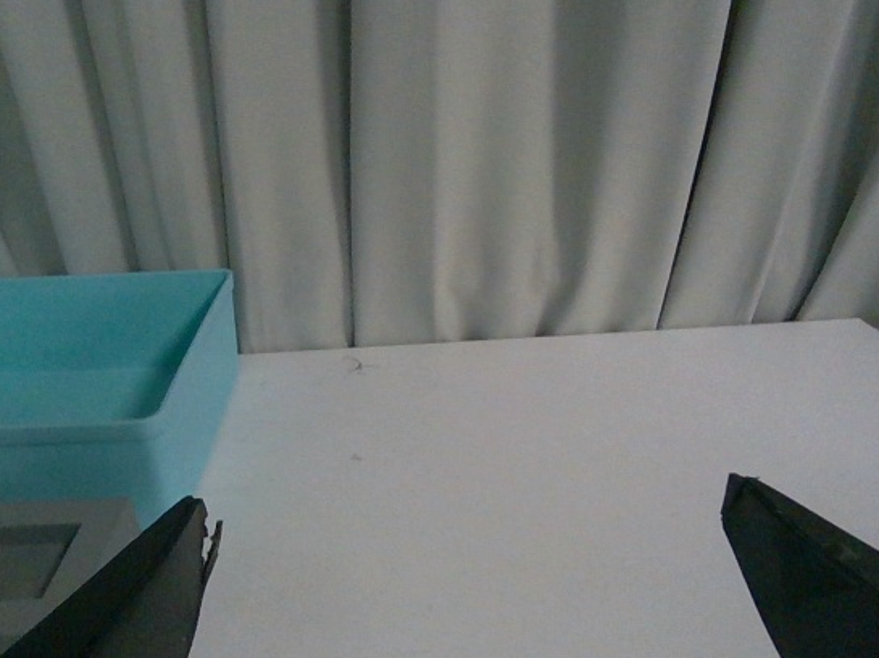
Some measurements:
| remaining fingertip advance to the square-recess cube at (8, 566) | 16.7 cm |
| planar gripper move to the square-recess cube at (8, 566) | 21.5 cm left / 20.3 cm down |
